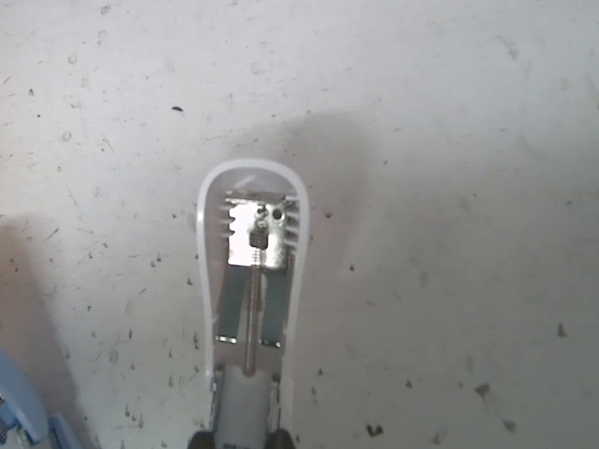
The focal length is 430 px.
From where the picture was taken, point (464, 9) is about 14 cm away.
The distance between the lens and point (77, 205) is 14 cm.
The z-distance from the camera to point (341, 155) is 14 cm.
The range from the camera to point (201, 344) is 13 cm.
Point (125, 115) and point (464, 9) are 12 cm apart.
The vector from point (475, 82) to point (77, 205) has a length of 14 cm.
